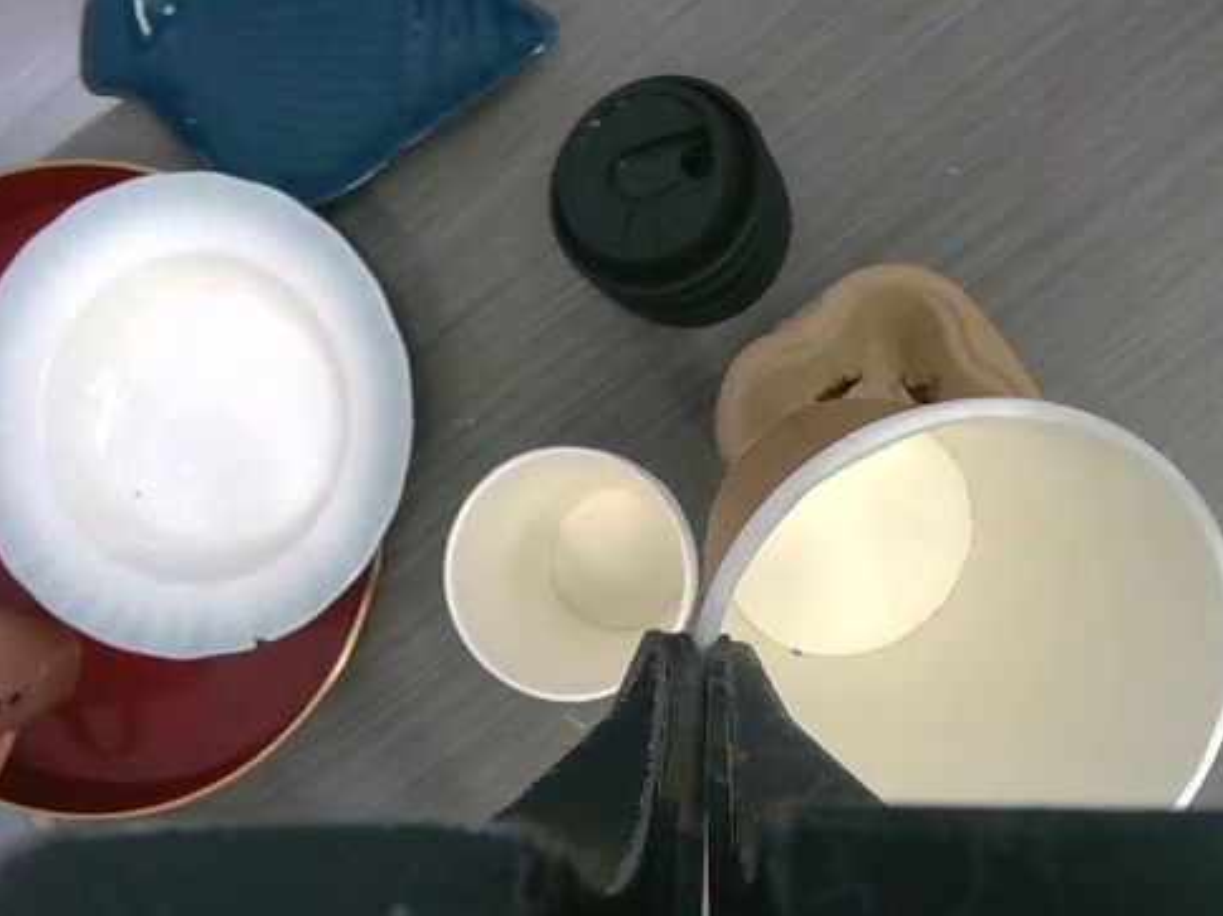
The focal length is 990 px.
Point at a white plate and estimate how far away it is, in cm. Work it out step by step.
Location: (185, 417)
Edge pixels: (186, 175), (186, 657)
Span in pixels = 657 − 175 = 482 px
Real span ≈ 20.7 cm
Depth = focal length × real span ÷ span in pixels = 990 × 20.7 ÷ 482 = 42.5 cm
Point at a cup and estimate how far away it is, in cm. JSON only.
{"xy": [573, 558], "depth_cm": 42.5}
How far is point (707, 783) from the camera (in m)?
0.090
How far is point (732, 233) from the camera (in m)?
0.369
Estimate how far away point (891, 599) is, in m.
0.219
